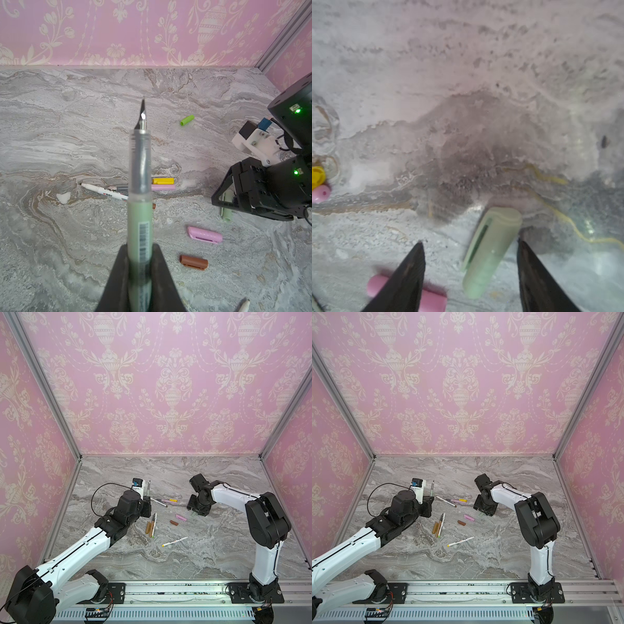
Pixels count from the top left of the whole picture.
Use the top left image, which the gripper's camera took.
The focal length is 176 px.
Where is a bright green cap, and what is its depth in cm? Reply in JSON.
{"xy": [187, 120], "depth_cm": 42.4}
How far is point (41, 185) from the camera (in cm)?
28.4
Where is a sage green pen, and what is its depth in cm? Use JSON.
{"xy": [139, 216], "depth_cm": 7.8}
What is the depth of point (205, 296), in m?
0.25
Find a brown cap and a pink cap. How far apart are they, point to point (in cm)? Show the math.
Brown cap: pixel (193, 262), depth ≈ 26.3 cm
Pink cap: pixel (204, 234), depth ≈ 28.7 cm
Offset across the image ≈ 3.9 cm
Depth offset = 28.7 − 26.3 = 2.4 cm
Distance = √(offset across the image² + depth offset²) = √(3.9² + 2.4²) = 4.6 cm
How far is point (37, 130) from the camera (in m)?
0.34
